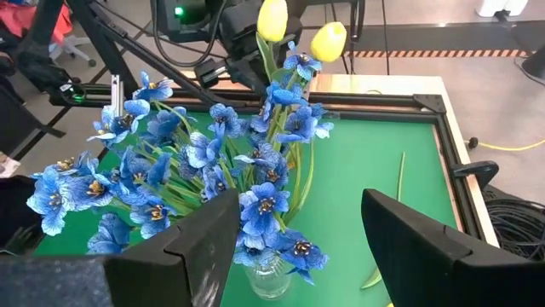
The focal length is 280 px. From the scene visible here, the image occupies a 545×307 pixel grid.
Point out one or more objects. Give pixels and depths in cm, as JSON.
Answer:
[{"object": "loose green stem", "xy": [401, 177], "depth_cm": 53.5}]

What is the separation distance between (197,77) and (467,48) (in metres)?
2.818

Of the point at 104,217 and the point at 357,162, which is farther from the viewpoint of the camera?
the point at 357,162

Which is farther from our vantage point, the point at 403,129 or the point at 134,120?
the point at 403,129

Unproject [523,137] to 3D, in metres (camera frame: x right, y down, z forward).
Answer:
(1.559, -0.109, 1.720)

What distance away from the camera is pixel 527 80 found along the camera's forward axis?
82.80 inches

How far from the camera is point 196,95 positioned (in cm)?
65.7

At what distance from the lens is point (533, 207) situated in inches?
28.47

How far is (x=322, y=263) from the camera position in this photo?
157mm

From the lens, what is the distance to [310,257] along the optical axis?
0.160m

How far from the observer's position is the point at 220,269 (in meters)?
0.086

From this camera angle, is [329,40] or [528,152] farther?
[528,152]

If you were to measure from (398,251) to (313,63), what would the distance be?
7.50 inches

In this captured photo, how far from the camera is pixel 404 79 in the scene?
0.717 m

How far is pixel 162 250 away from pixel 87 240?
548 mm

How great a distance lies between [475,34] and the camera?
8.423ft

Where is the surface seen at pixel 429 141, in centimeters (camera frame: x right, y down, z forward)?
(33.1, -2.8, 59.0)

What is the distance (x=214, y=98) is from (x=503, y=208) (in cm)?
81.5
